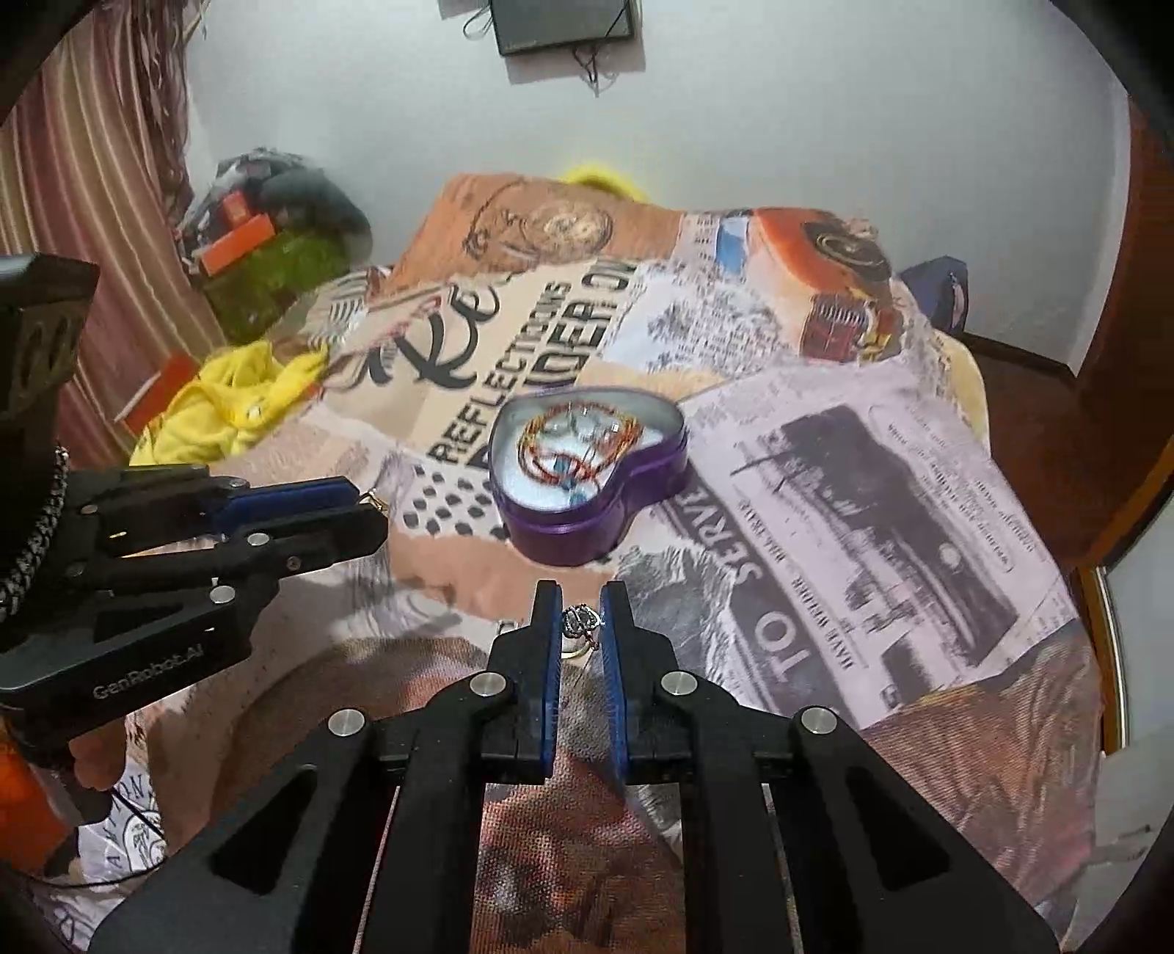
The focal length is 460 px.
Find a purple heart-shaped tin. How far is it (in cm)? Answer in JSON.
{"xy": [552, 531], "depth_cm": 18.5}
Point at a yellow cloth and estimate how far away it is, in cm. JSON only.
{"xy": [242, 389], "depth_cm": 53.7}
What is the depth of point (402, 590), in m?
0.194
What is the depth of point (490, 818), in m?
0.120
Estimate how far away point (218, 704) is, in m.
0.137
